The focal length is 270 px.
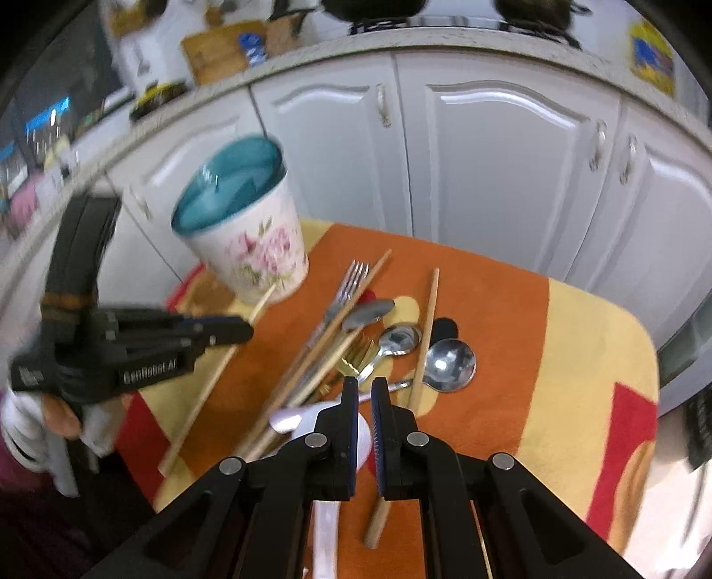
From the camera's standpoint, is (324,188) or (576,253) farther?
(324,188)

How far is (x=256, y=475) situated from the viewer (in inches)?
2.60

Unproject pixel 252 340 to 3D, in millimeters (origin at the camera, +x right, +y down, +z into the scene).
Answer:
(-104, 23, 256)

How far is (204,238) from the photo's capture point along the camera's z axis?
0.612ft

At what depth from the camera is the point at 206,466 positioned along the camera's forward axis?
0.186 m

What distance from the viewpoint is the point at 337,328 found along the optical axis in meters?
0.238

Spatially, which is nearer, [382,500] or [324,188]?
[382,500]

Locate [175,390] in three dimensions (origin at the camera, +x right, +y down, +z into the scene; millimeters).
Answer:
(-193, 78, 237)

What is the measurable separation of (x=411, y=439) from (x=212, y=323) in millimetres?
159

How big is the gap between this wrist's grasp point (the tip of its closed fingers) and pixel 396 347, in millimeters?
92

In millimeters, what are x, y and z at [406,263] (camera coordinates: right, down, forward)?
(50, -55, 276)

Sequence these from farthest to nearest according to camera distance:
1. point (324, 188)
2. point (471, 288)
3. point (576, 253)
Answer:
point (324, 188), point (576, 253), point (471, 288)

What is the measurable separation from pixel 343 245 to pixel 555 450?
0.968 feet

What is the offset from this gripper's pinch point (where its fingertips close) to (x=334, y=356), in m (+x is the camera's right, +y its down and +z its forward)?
(-0.020, -0.003, 0.095)

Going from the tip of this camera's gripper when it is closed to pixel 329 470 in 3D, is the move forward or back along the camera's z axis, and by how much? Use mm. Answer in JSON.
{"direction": "back", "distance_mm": 60}

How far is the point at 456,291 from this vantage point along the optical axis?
0.244 meters

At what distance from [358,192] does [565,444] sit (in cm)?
74.9

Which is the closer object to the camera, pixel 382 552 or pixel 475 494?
pixel 475 494

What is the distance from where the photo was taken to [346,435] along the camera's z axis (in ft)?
0.274

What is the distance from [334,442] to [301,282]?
0.739ft

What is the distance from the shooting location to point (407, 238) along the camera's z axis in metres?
0.298

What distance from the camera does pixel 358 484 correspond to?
0.545 feet

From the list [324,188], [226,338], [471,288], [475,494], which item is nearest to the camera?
[475,494]

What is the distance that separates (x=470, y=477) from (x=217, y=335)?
17.8 cm

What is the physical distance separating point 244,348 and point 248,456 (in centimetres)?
10.7

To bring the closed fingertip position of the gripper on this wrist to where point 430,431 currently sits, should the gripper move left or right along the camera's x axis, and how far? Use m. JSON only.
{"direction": "right", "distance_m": 0.050}

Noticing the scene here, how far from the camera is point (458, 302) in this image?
0.237 meters
